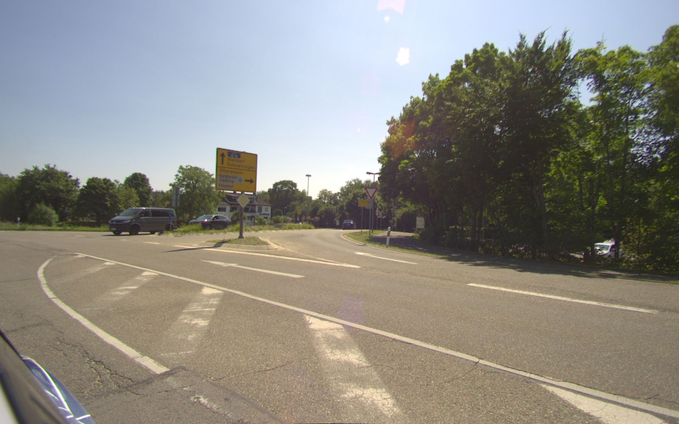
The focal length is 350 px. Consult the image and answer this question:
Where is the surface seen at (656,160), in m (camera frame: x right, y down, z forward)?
(12.16, -1.85, 13.33)

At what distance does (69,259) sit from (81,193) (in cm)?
6470

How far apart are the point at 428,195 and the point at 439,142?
8.54 m

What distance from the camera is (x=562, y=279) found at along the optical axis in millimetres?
8037

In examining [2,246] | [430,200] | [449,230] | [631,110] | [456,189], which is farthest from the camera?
[430,200]

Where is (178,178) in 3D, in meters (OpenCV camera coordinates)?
(-26.59, -5.41, 60.39)

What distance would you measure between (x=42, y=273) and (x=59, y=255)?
16.0 ft

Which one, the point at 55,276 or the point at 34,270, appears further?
the point at 34,270

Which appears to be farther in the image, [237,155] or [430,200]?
[430,200]

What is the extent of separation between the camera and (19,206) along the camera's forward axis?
62.4 m

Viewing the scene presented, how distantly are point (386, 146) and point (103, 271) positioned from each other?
79.5 ft

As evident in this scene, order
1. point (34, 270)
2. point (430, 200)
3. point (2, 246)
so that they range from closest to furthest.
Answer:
point (34, 270) → point (2, 246) → point (430, 200)

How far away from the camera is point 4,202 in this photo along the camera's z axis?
60169 mm

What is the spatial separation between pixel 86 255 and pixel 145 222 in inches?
539

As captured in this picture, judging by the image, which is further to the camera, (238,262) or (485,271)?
(238,262)

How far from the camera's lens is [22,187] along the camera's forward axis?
61.6 meters

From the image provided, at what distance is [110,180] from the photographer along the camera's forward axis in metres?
67.2

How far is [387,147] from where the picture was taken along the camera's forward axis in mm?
29704

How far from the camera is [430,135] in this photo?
21.8m

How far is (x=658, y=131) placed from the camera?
45.4 ft

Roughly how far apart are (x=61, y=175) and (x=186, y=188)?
2570 centimetres

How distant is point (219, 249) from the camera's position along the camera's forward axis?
14235mm

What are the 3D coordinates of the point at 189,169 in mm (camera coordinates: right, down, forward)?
(-25614, -7133, 62217)
